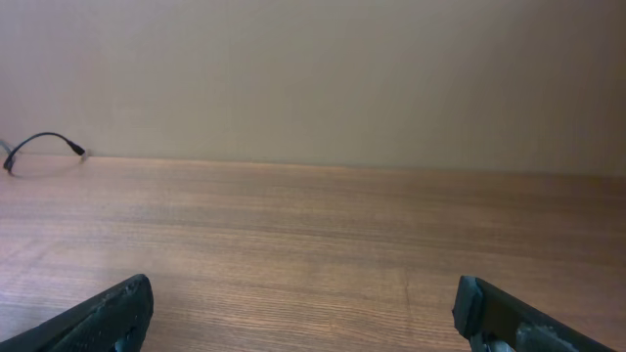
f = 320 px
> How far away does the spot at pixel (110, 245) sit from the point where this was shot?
Roughly 16 inches
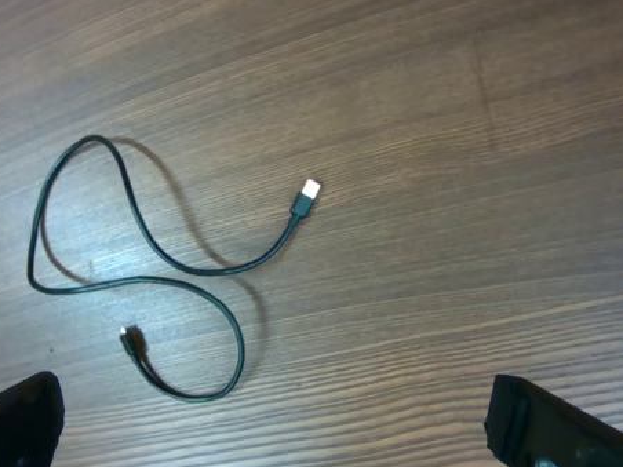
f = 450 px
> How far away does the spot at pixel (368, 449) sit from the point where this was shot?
Roughly 14 inches
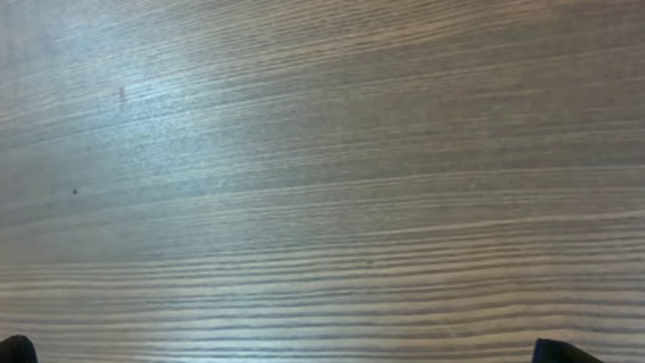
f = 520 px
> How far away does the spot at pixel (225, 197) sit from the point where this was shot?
Roughly 15 inches
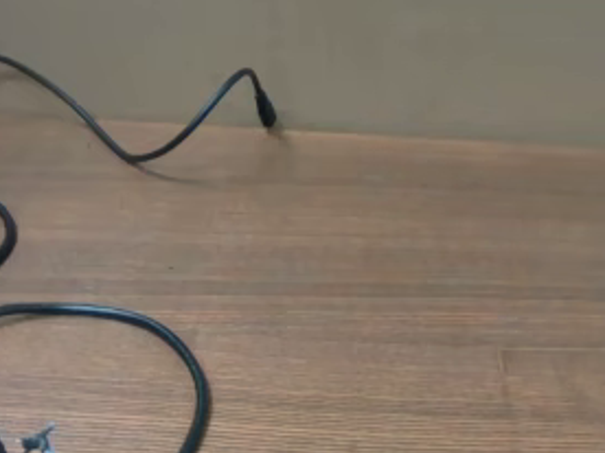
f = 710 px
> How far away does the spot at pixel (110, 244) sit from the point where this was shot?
Roughly 18 inches
